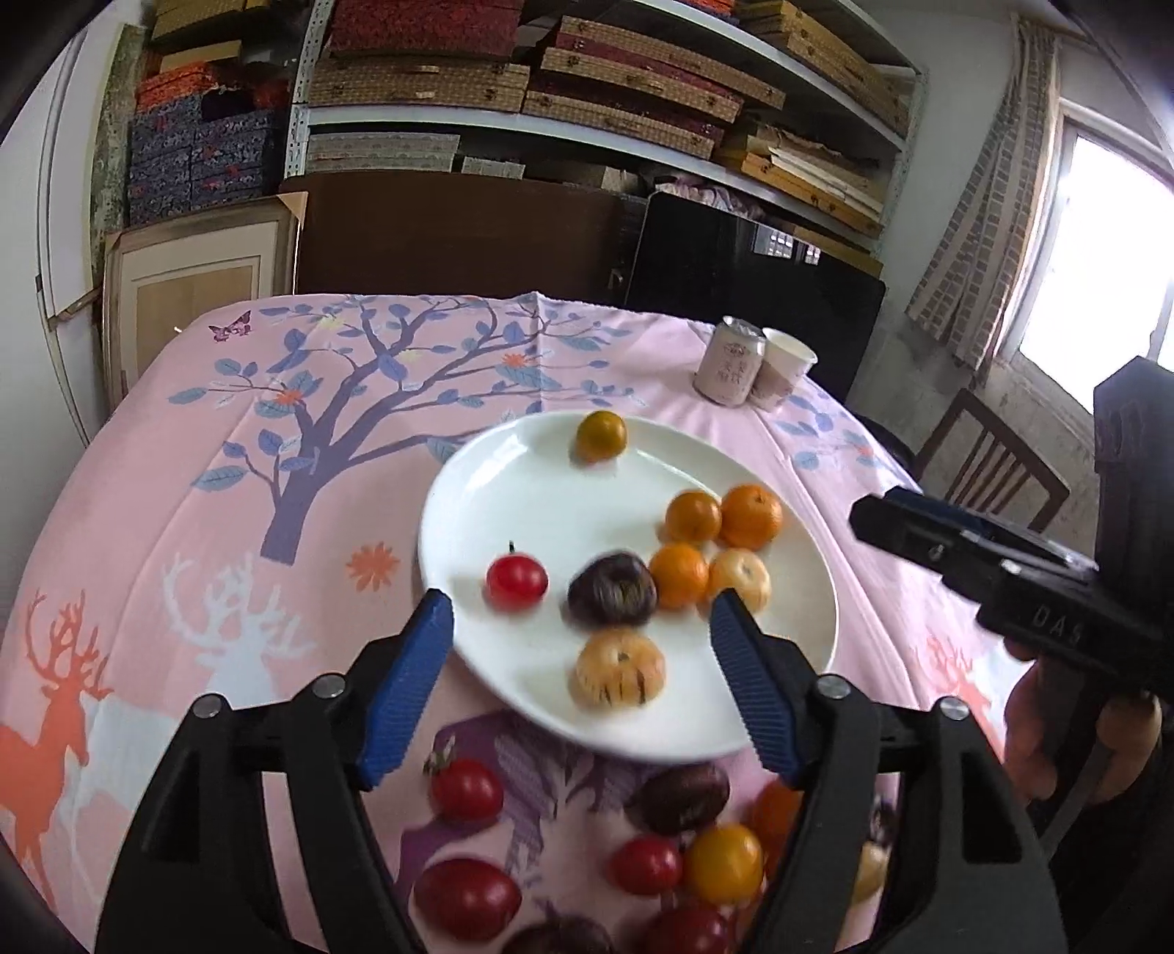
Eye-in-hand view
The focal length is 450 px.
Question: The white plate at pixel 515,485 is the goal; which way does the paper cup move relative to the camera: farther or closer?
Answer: Closer

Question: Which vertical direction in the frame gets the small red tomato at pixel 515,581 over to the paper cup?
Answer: Up

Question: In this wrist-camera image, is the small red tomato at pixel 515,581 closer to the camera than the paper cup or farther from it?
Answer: Closer

